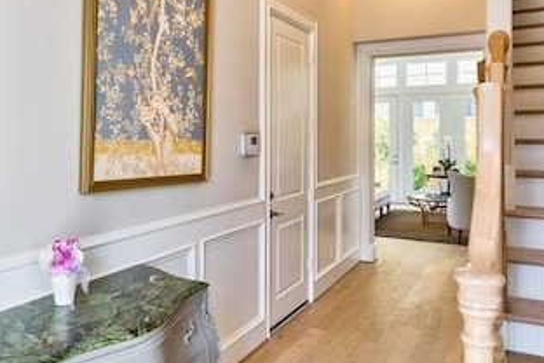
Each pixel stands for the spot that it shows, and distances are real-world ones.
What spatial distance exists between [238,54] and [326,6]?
170cm

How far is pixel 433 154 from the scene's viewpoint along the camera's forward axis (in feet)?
29.8

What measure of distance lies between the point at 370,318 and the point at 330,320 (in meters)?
0.29

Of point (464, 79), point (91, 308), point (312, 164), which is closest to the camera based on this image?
point (91, 308)

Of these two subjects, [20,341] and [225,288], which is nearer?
[20,341]

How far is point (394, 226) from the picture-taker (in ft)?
24.6

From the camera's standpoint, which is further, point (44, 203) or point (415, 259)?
point (415, 259)

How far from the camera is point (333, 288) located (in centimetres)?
444

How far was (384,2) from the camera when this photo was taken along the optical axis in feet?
15.4

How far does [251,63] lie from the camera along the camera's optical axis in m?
2.91

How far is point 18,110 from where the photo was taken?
145 centimetres

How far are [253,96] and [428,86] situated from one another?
6.73 m

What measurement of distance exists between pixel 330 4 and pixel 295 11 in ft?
2.81

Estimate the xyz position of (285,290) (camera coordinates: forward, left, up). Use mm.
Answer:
(3573, -73, -741)

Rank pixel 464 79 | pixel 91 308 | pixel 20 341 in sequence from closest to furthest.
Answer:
1. pixel 20 341
2. pixel 91 308
3. pixel 464 79

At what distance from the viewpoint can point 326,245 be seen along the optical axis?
172 inches

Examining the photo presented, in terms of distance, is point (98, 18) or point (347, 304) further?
point (347, 304)

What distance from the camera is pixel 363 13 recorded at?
15.7 ft

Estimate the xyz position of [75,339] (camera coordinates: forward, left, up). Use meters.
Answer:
(1.27, 0.51, -0.40)

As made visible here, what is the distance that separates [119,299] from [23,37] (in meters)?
0.88

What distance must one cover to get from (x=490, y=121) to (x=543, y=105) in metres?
2.29

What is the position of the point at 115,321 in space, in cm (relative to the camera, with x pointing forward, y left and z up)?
(139, 44, -39)

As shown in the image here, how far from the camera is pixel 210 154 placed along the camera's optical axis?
2.51 meters
